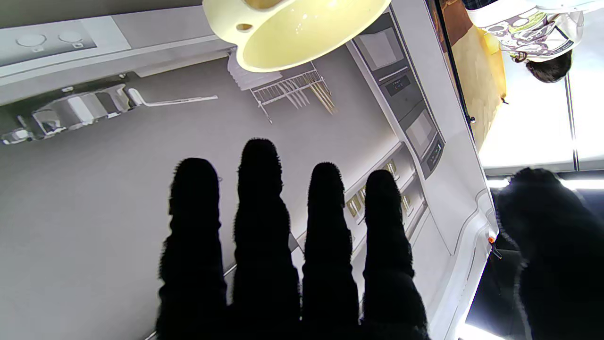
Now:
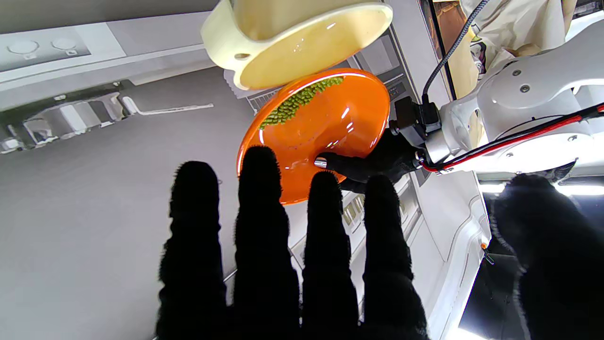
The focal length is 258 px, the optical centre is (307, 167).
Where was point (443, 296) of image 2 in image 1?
[450, 289]
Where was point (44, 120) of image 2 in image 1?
[53, 111]
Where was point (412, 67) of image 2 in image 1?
[416, 60]
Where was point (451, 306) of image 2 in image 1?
[459, 300]
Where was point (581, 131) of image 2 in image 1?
moved
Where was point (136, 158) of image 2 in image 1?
[142, 149]
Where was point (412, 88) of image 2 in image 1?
[417, 81]
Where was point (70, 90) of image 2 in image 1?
[77, 82]
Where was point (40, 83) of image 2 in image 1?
[48, 75]
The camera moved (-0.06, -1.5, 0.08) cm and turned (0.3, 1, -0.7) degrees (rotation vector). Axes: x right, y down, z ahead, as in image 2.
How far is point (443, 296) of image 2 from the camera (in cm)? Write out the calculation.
In image 1: (450, 289)
Lens distortion: small
With the camera's turn undone = (450, 289) rotated by (-0.3, -1, 0.7) degrees = (443, 291)
Parallax in y = 291 - 296 = -5 px, too small to triangulate
Depth ~ 90.9 cm
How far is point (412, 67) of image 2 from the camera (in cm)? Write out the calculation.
In image 1: (416, 60)
Lens distortion: small
With the camera's turn undone = (416, 60) rotated by (-0.3, -1, 0.7) degrees = (412, 64)
Parallax in y = 64 - 67 = -3 px, too small to triangulate
Depth ~ 113.2 cm
